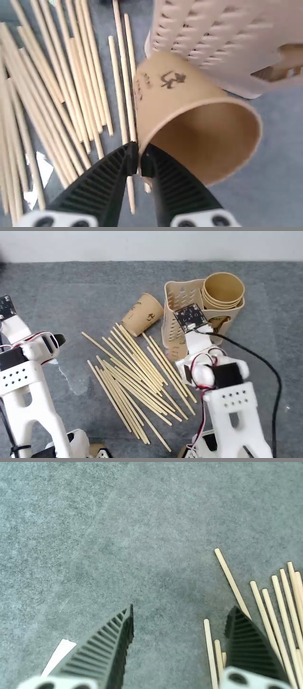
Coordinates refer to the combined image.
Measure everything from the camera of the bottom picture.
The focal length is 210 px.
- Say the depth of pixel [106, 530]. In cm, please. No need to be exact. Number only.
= 24
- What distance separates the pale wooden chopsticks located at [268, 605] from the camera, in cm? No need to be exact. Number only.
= 24
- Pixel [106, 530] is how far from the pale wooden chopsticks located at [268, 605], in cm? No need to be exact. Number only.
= 20
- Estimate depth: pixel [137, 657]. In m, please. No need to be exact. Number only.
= 0.22
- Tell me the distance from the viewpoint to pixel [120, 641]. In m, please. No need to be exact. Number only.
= 0.10
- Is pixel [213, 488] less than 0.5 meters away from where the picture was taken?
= Yes
